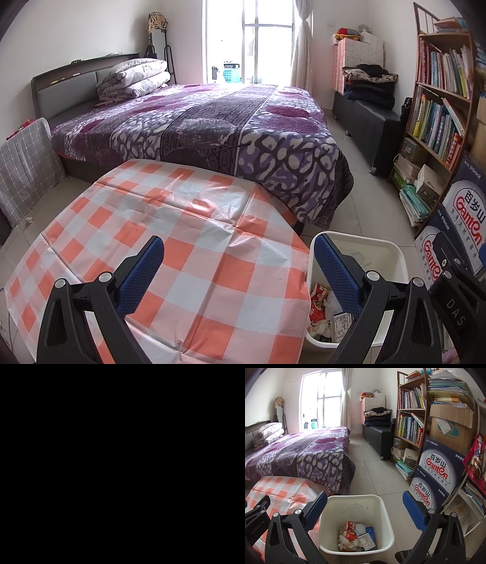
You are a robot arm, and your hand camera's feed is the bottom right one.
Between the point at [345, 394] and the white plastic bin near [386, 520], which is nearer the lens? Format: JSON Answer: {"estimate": "white plastic bin near [386, 520]"}
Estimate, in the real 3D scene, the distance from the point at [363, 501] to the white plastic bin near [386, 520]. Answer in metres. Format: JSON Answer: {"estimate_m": 0.127}
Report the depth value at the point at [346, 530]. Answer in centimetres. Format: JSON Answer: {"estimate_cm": 37.5}
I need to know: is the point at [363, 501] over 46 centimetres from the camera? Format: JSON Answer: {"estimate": false}
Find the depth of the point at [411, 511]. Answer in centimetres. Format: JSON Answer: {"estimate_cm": 8.1}
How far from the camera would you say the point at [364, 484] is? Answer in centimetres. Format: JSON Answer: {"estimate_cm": 79.4}
